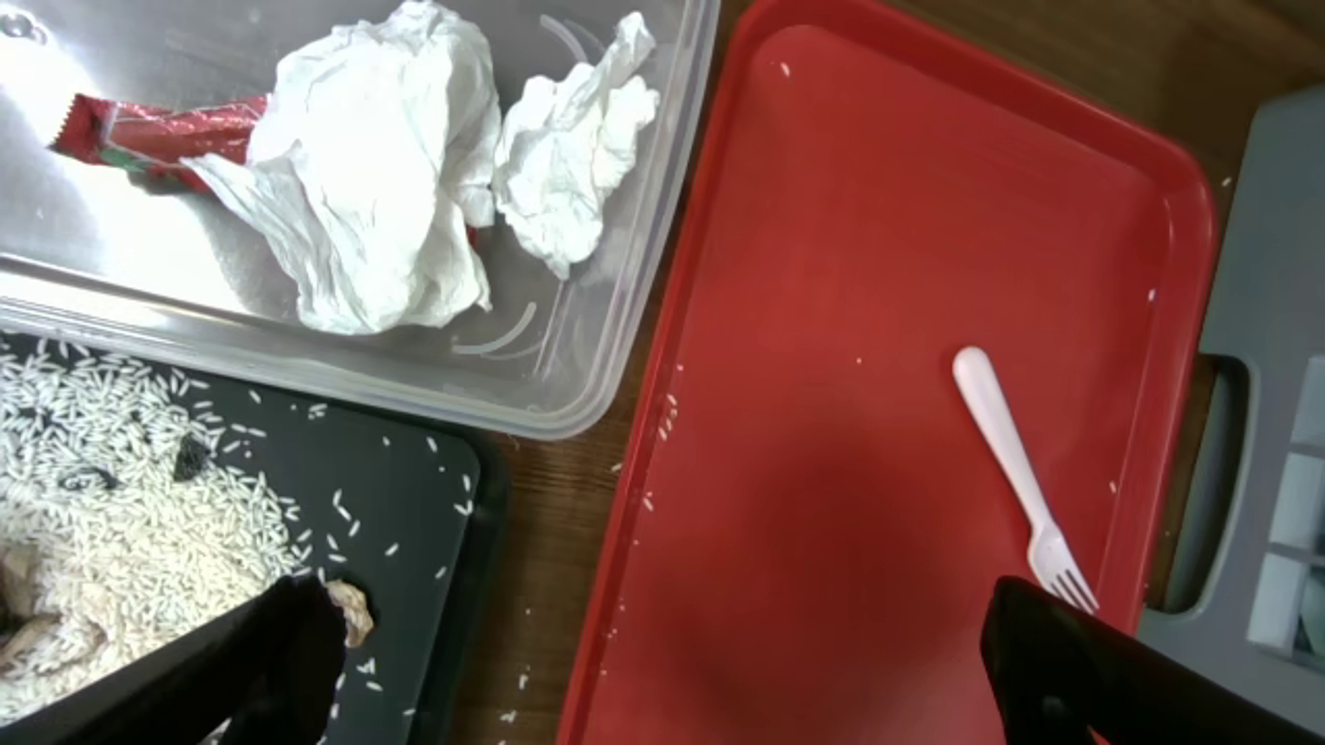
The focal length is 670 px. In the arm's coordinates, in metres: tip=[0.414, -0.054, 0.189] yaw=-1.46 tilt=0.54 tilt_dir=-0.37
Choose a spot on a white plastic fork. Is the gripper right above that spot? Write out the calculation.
White plastic fork: at (1050, 559)
Spot straight below the gripper: (536, 460)
Offset right in the image: about 0.269 m
Offset up in the image: about -0.057 m
Image right, in the arm's axes = (cos(yaw), sin(yaw)) = (cos(-1.46), sin(-1.46)) = (0.111, -0.994)
Image up, in the arm's axes = (-sin(yaw), cos(yaw)) = (0.994, 0.111)
Move = offset right * image right + offset up * image up = 0.269 * (0.111, -0.994) + (-0.057) * (0.994, 0.111) = (-0.027, -0.274) m
New position = tip + move = (0.414, -0.054) + (-0.027, -0.274) = (0.387, -0.328) m
Distance to move = sqrt((-0.027)^2 + (-0.274)^2) = 0.275 m
Lined up (within 0.02 m)? 0.275 >= 0.02, so no
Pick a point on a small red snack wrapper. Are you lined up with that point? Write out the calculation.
Small red snack wrapper: at (135, 137)
Spot straight below the gripper: (536, 460)
Offset right in the image: about -0.138 m
Offset up in the image: about 0.114 m
Image right, in the arm's axes = (cos(yaw), sin(yaw)) = (cos(-1.46), sin(-1.46)) = (0.111, -0.994)
Image up, in the arm's axes = (-sin(yaw), cos(yaw)) = (0.994, 0.111)
Move = offset right * image right + offset up * image up = -0.138 * (0.111, -0.994) + 0.114 * (0.994, 0.111) = (0.098, 0.150) m
New position = tip + move = (0.414, -0.054) + (0.098, 0.150) = (0.512, 0.096) m
Distance to move = sqrt(0.098^2 + 0.150^2) = 0.179 m
Lined up (within 0.02 m)? 0.179 >= 0.02, so no
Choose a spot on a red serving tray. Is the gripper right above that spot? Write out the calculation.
Red serving tray: at (940, 210)
Spot straight below the gripper: (536, 460)
Offset right in the image: about 0.199 m
Offset up in the image: about 0.123 m
Image right, in the arm's axes = (cos(yaw), sin(yaw)) = (cos(-1.46), sin(-1.46)) = (0.111, -0.994)
Image up, in the arm's axes = (-sin(yaw), cos(yaw)) = (0.994, 0.111)
Move = offset right * image right + offset up * image up = 0.199 * (0.111, -0.994) + 0.123 * (0.994, 0.111) = (0.144, -0.184) m
New position = tip + move = (0.414, -0.054) + (0.144, -0.184) = (0.558, -0.238) m
Distance to move = sqrt(0.144^2 + (-0.184)^2) = 0.234 m
Lined up (within 0.02 m)? 0.234 >= 0.02, so no
